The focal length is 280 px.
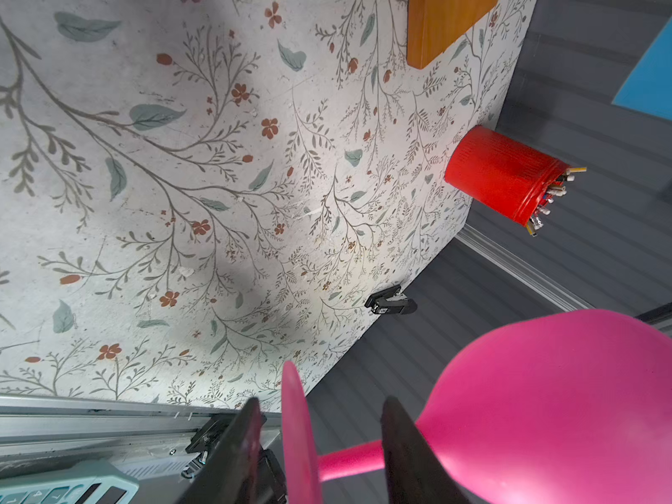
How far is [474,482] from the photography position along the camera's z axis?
11.4 centimetres

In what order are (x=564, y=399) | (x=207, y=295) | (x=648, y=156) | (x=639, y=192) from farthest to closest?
(x=639, y=192) → (x=648, y=156) → (x=207, y=295) → (x=564, y=399)

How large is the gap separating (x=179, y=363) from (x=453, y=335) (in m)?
0.727

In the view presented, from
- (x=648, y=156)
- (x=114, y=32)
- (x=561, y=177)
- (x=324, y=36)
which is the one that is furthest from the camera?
(x=648, y=156)

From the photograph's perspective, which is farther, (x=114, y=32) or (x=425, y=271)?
(x=425, y=271)

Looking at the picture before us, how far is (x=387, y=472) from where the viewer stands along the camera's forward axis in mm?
89

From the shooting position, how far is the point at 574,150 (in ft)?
1.808

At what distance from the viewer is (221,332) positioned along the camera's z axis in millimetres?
336

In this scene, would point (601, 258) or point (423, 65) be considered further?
point (601, 258)

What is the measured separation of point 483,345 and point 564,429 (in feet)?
0.125

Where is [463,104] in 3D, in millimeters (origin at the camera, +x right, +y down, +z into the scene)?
(190, -207, 436)

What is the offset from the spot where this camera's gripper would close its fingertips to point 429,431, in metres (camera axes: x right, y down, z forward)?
(0.045, 0.019, 0.026)

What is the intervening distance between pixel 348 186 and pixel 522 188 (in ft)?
0.954

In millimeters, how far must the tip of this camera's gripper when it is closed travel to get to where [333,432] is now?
782

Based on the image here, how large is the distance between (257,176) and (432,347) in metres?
0.734

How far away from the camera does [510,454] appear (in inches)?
4.32

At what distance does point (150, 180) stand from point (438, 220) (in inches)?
23.75

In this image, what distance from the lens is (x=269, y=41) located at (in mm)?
190

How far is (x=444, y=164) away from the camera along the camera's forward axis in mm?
511

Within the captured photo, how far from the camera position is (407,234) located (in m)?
0.586

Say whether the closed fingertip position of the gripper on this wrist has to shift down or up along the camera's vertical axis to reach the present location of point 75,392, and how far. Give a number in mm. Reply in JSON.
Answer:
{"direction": "down", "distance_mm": 64}

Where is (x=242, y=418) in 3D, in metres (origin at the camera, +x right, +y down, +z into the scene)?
(-0.027, 0.045, 0.080)

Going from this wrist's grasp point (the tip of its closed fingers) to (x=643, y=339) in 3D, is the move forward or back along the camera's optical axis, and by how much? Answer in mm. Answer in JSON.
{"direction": "forward", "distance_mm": 27}

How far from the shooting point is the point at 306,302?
44.7cm

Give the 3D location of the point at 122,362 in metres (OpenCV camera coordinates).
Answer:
(-0.201, 0.097, 0.254)

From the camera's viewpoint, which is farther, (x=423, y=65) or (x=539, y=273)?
(x=539, y=273)

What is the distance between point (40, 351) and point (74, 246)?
8.8cm
